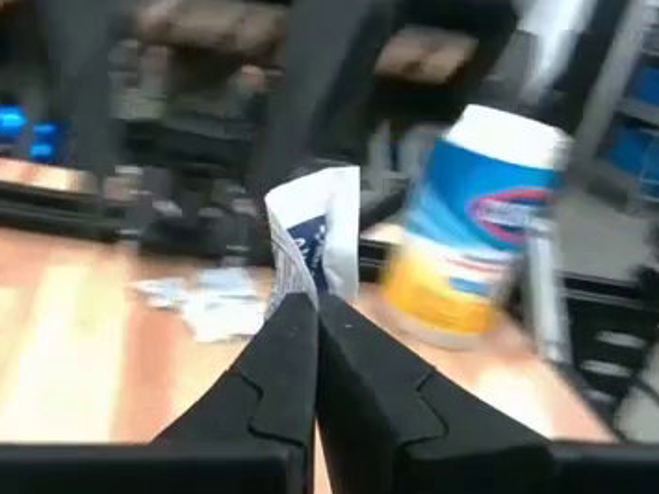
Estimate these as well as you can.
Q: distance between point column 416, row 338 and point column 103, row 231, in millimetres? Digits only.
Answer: 324
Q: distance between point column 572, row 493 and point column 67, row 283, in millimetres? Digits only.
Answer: 528
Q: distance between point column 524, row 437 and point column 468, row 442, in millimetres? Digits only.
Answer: 7
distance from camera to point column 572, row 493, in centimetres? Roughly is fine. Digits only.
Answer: 4
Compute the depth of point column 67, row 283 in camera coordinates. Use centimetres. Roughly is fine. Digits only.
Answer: 51
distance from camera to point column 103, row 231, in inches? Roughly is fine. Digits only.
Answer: 23
